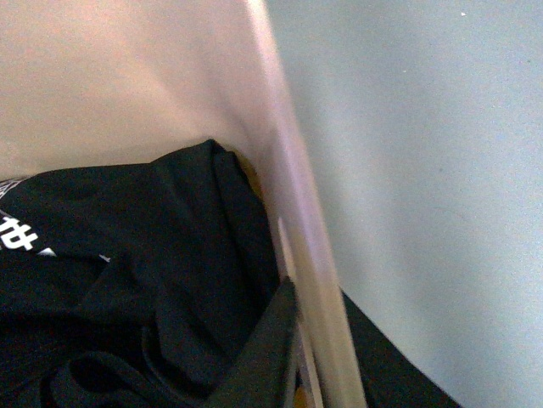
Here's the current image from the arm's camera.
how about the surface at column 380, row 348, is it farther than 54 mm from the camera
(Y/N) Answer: Y.
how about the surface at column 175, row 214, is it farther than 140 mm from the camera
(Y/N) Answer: Y.
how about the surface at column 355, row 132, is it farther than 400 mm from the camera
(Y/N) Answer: N.
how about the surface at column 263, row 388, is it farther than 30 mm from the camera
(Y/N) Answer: Y.
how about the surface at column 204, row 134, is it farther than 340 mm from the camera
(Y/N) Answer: N.
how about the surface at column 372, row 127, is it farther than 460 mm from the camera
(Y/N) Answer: N.
